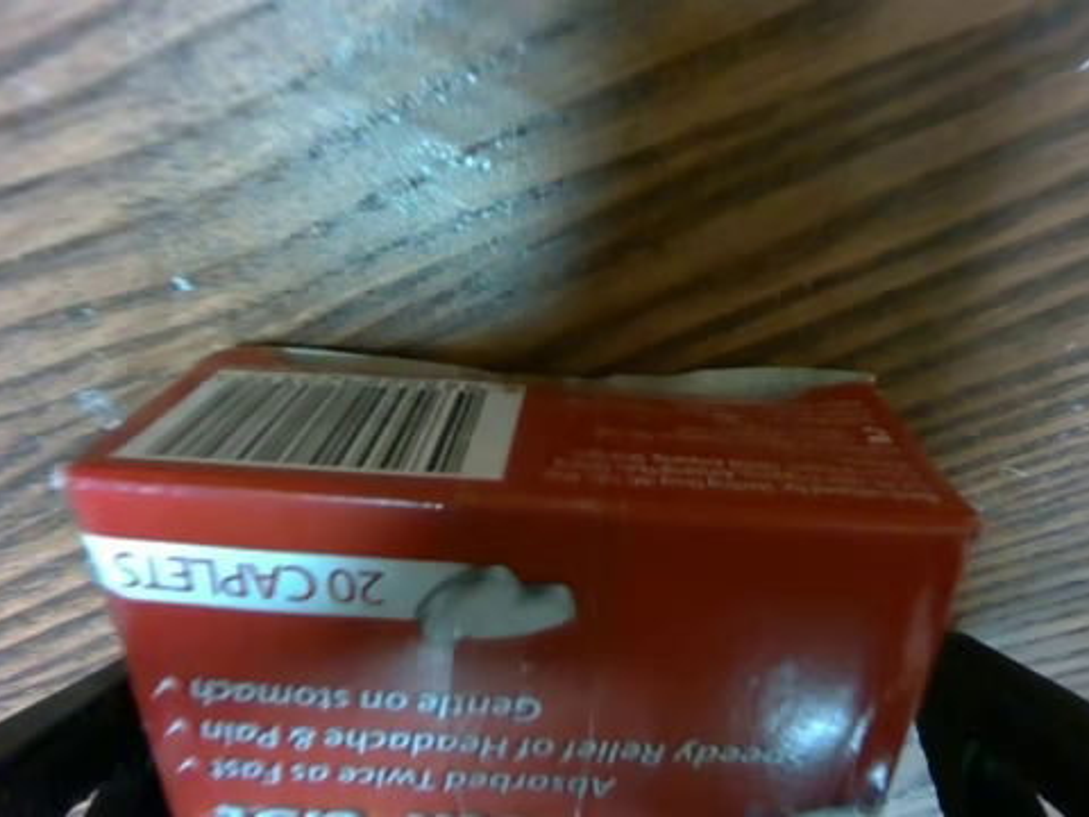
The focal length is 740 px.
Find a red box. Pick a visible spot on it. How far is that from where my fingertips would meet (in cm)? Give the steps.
Where the fingertips would meet: at (554, 675), depth ≈ 9.5 cm
Red box: at (500, 597), depth ≈ 6.0 cm
Ahead = object depth - fingertip depth = 6.0 - 9.5 = -3.5 cm
Right of the fingertips ≈ -0.4 cm
Down from the fingertips ≈ -1.9 cm
Straight-line distance = √(ahead² + right² + down²) = √((-3.5)² + (-0.4)² + (-1.9)²) = 4.0 cm
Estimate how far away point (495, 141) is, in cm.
7.1
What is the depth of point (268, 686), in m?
0.065
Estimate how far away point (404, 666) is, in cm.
6.3
